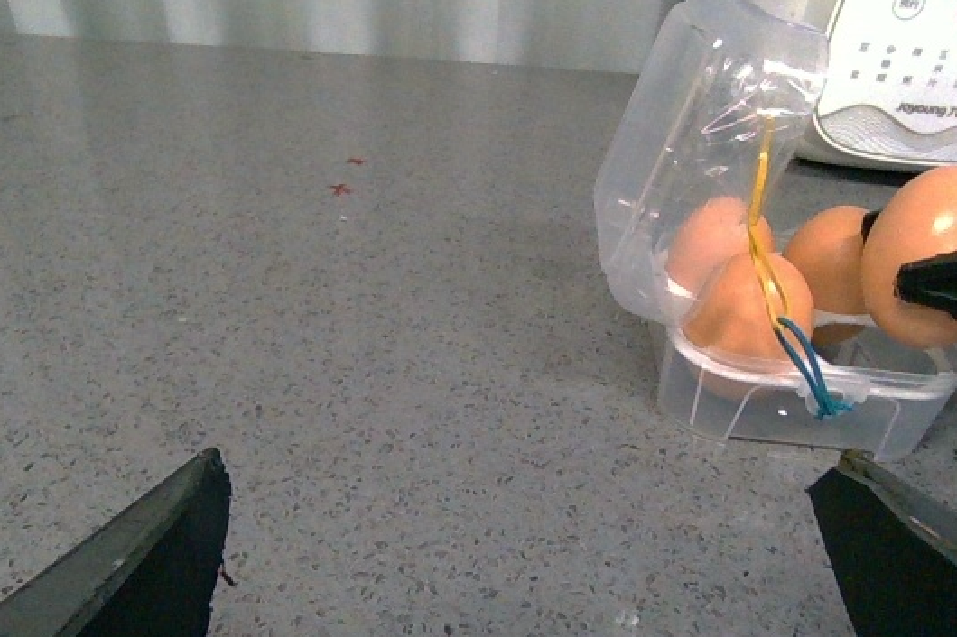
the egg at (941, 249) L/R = Right.
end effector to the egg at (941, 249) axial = 5.0 inches.
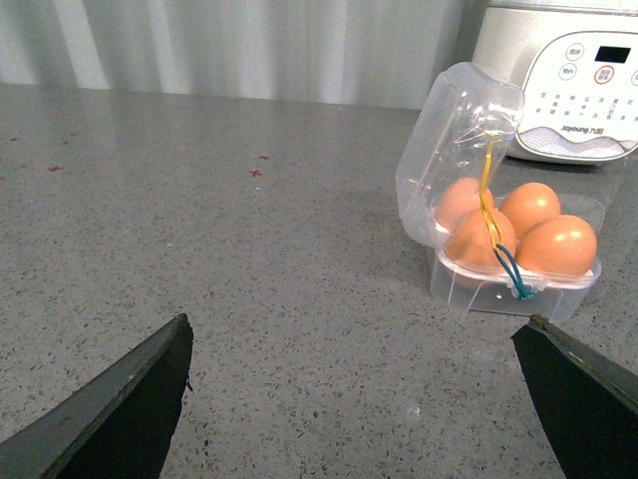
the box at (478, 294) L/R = Right.
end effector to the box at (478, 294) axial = 4.9 inches.
